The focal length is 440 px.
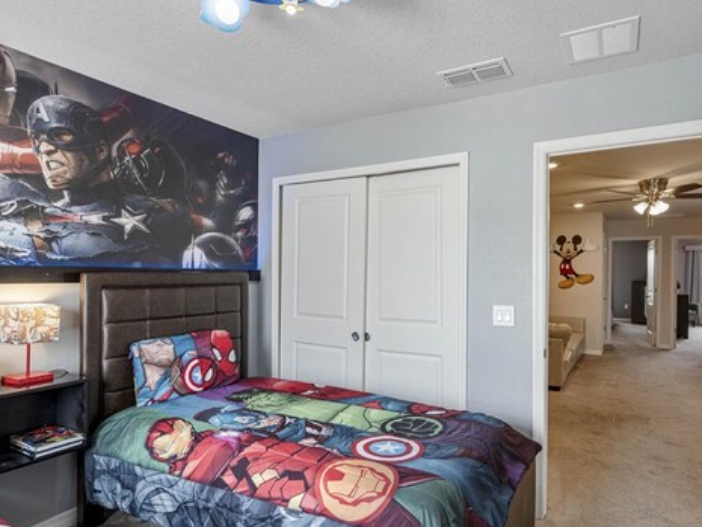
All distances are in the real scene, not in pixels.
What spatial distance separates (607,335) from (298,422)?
28.2 ft

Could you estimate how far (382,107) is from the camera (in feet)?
10.1

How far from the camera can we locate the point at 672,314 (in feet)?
25.9

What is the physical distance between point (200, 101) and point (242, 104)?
0.90 feet

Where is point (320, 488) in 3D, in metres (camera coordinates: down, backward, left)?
(0.83, -1.60, 0.11)

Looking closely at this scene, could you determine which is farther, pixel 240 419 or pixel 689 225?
pixel 689 225

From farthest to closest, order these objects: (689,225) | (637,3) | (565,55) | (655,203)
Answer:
(689,225)
(655,203)
(565,55)
(637,3)

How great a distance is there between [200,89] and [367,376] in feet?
7.37

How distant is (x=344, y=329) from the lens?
3.37 m

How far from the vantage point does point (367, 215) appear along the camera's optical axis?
10.8ft

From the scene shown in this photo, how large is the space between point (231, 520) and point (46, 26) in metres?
2.37

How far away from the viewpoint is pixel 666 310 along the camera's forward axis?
7.93 metres

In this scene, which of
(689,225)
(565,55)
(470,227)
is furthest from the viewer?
(689,225)

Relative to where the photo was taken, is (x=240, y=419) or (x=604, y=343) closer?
(x=240, y=419)

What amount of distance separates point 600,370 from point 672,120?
200 inches

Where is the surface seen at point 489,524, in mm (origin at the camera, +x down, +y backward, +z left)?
(943, -1530, -503)

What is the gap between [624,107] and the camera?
7.79 feet

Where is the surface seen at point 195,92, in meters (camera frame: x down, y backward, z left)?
(-1.09, -2.92, 0.98)

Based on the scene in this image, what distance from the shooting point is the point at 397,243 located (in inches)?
125

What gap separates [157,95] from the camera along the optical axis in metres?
2.99

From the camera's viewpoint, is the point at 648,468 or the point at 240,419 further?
the point at 648,468

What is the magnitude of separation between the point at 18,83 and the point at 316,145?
1829mm

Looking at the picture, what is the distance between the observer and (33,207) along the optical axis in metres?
2.47
